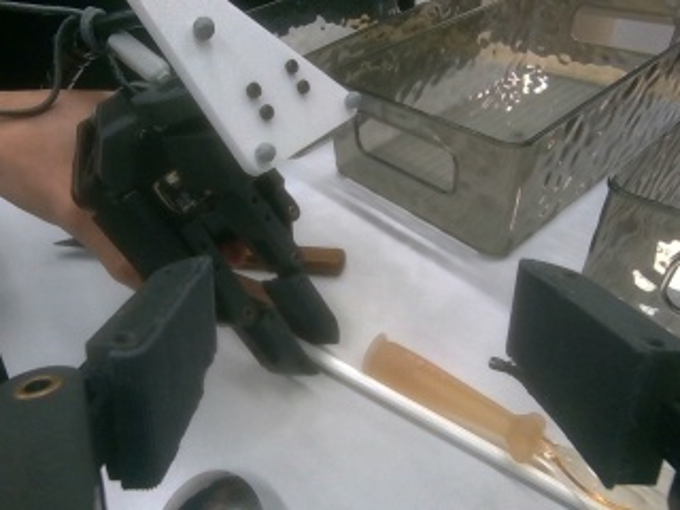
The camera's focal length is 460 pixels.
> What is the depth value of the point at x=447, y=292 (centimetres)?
26.0 centimeters
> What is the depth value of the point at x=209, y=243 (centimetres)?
18.6 centimeters
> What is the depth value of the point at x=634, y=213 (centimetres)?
18.9 centimeters
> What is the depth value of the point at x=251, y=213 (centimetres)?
19.9 centimeters
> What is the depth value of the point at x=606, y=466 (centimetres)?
7.5 centimeters
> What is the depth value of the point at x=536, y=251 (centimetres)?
27.7 centimeters
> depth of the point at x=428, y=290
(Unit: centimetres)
26.3 centimeters
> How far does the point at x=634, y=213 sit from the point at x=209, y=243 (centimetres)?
17.1 centimeters
